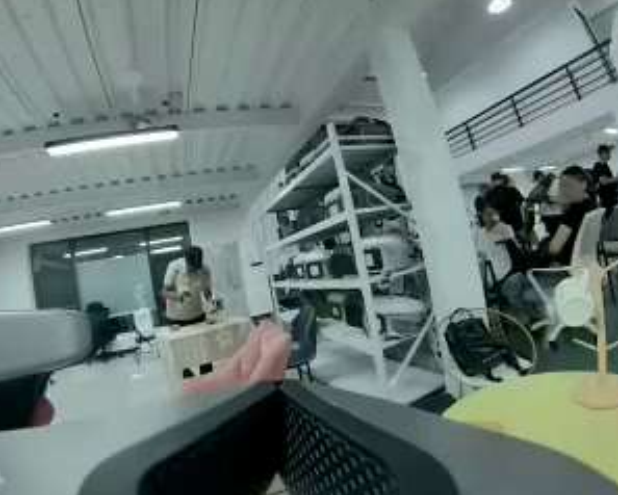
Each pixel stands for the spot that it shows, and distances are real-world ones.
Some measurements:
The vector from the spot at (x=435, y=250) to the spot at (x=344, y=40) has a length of 182 centimeters.
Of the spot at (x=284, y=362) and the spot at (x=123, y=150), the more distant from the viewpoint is the spot at (x=123, y=150).
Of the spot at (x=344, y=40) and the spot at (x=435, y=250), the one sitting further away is the spot at (x=344, y=40).
